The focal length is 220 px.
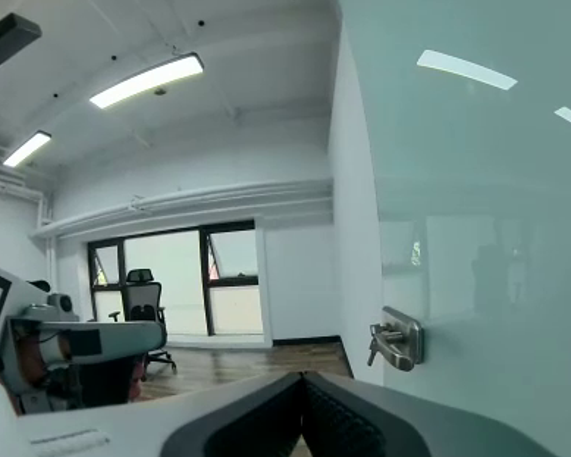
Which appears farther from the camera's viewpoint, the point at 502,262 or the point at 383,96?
the point at 383,96

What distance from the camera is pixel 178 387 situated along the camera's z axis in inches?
64.55

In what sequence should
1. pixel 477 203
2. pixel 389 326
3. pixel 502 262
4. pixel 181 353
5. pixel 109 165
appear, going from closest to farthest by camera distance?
1. pixel 502 262
2. pixel 477 203
3. pixel 389 326
4. pixel 181 353
5. pixel 109 165

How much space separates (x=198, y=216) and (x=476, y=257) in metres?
3.017

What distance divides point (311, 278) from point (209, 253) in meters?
1.439

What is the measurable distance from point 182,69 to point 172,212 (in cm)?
180.5

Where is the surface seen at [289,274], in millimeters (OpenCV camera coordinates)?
(50, 551, 2654)

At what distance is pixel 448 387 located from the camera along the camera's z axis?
0.682 ft

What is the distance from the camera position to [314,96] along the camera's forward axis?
2693mm

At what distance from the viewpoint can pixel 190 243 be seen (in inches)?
119.15

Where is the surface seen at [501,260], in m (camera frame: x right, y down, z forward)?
(0.201, 0.023, 0.153)

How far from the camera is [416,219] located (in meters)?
0.330

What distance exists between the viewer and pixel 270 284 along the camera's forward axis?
2657mm

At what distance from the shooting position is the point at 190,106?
8.648ft

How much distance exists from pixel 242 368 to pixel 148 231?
227.6cm

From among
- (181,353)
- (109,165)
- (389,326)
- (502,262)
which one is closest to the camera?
(502,262)

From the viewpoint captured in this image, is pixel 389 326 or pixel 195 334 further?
pixel 195 334

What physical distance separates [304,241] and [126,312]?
2257 millimetres

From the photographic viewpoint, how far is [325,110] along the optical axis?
278.6cm

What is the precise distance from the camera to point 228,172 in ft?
9.113

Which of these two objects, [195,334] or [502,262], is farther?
[195,334]

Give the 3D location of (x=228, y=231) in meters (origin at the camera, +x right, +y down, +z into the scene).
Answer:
(-0.776, 0.031, 2.991)

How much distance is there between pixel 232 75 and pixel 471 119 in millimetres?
2732
